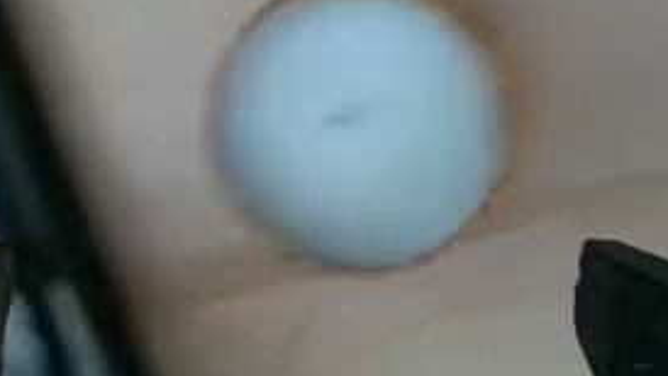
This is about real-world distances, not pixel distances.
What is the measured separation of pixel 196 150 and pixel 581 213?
9.6 centimetres

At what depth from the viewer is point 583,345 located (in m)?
0.11

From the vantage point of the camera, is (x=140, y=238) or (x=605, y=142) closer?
(x=605, y=142)

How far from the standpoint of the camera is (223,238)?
0.712 ft

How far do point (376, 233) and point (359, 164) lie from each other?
1.5cm

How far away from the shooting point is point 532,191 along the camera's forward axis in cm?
19.1

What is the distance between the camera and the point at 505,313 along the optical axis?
0.663 feet

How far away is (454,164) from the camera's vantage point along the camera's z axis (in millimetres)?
152

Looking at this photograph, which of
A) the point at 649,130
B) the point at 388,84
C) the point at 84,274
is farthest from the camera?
the point at 84,274

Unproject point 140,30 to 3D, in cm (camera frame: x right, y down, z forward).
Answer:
(-5.2, -4.2, 20.4)

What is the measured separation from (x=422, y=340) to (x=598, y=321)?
0.11m

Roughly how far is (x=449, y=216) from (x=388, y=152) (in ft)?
0.06

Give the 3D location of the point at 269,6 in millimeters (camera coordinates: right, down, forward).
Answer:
(-16, -45, 193)

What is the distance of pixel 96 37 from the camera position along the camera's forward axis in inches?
8.23

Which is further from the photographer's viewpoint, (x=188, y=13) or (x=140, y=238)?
(x=140, y=238)

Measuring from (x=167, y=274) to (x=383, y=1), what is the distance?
112 mm

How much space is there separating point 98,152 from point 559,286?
12.6 centimetres

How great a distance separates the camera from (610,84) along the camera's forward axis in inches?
7.06

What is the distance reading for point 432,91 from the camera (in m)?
0.15

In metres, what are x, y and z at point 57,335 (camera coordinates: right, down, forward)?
(-0.077, 0.041, 0.214)

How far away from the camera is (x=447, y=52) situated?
0.15 meters

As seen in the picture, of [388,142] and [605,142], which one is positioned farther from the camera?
[605,142]

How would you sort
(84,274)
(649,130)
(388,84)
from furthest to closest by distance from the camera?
(84,274)
(649,130)
(388,84)
